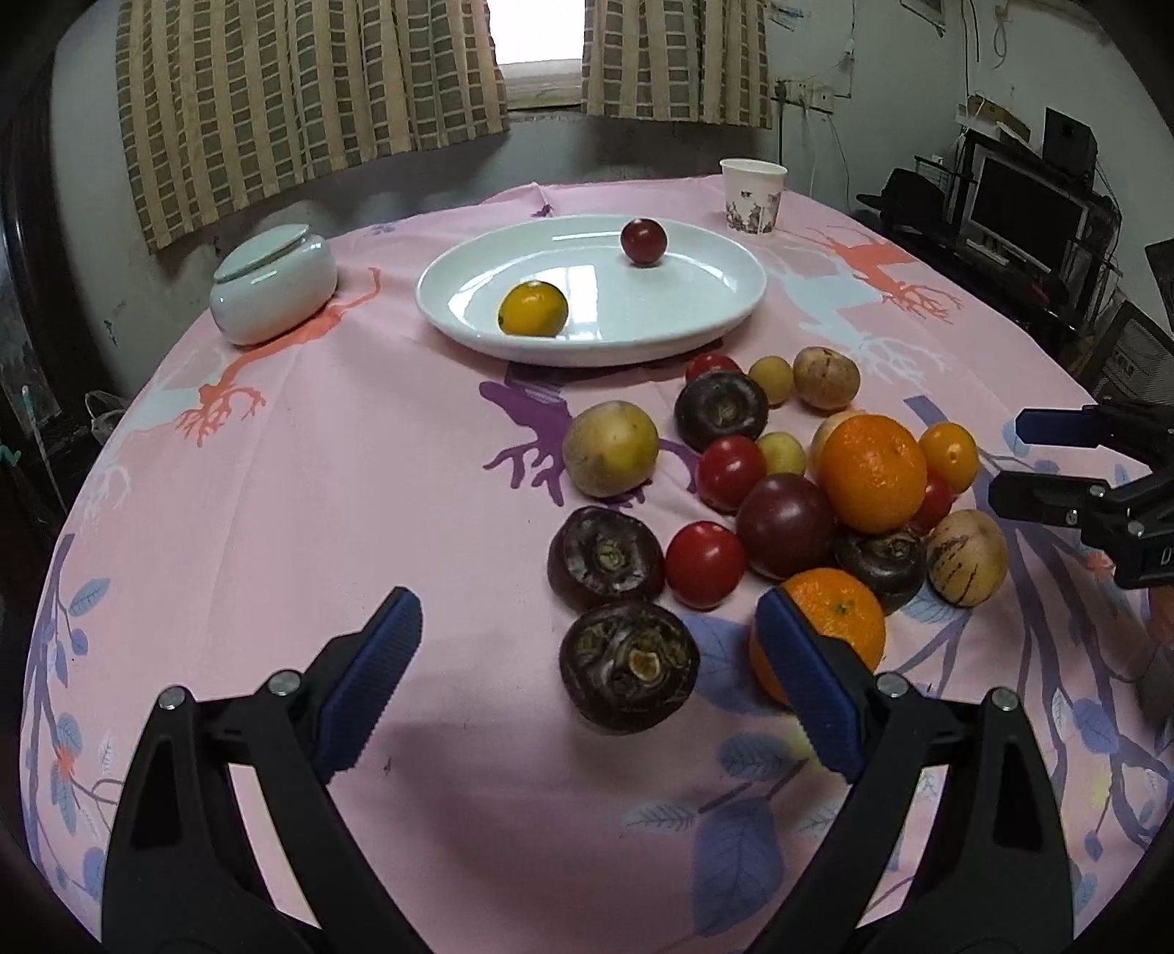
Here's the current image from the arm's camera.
Which is further into the scene, the dark ridged round fruit at (629, 660) or the yellow-green round fruit at (613, 442)? Answer in JSON.
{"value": "yellow-green round fruit"}
The yellow-green round fruit at (613, 442) — how wide is it in reality (millimeters)? Answer in JSON.
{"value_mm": 40}
From where this photo was taken, how far away is the paper cup at (752, 180) (millimeters)? Answer in JSON.
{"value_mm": 362}
